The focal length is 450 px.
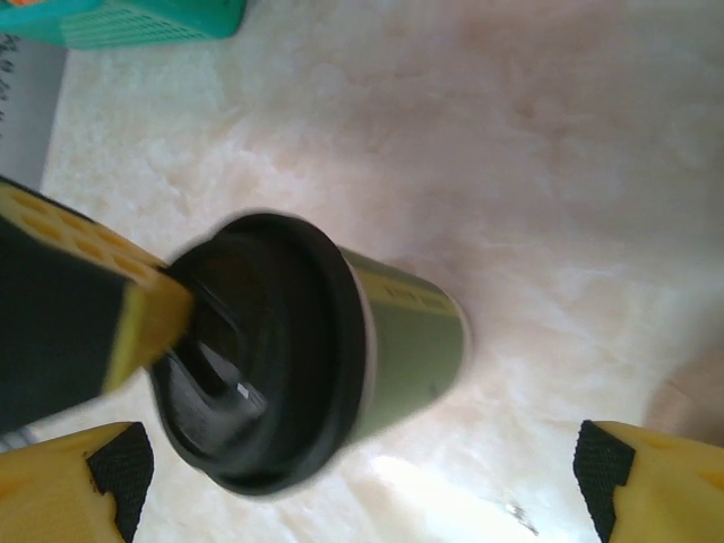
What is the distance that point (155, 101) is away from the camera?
15.84 inches

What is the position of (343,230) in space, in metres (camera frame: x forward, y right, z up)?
(0.264, -0.011, 0.027)

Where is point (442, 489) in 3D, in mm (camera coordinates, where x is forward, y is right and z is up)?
(215, 39, -103)

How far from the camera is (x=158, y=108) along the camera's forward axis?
397mm

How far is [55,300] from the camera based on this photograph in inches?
4.02

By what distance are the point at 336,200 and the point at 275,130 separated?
0.261 ft

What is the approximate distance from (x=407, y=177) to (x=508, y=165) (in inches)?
2.16

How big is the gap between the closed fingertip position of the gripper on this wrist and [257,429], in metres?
0.040

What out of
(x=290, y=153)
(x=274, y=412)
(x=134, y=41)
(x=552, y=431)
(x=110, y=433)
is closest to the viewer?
(x=110, y=433)

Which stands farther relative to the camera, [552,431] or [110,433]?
[552,431]

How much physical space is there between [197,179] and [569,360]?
0.975 feet

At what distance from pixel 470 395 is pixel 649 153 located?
0.424 ft

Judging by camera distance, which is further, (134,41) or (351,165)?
(134,41)

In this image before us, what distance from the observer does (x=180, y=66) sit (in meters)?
0.384

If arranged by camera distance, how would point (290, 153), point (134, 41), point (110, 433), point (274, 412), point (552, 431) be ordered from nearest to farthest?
point (110, 433), point (274, 412), point (552, 431), point (290, 153), point (134, 41)

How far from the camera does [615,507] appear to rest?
3.16 inches

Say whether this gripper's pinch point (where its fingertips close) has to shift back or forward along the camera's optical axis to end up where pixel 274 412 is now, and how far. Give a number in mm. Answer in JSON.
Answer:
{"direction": "forward", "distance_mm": 22}

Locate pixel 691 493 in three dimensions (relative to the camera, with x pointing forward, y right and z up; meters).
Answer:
(0.063, 0.047, -0.031)

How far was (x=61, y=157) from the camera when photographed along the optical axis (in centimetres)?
51.3

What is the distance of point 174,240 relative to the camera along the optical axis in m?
0.363

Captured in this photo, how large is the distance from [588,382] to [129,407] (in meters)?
0.361

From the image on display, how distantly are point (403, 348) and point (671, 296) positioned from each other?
10.9 centimetres

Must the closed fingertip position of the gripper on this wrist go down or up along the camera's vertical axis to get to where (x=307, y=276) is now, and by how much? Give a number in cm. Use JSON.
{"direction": "up", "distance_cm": 3.5}

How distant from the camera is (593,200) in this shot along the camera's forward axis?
188 mm

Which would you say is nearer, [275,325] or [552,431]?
[275,325]

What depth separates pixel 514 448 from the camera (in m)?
0.198

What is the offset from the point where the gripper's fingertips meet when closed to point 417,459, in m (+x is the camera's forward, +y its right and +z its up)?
(0.130, 0.027, -0.057)
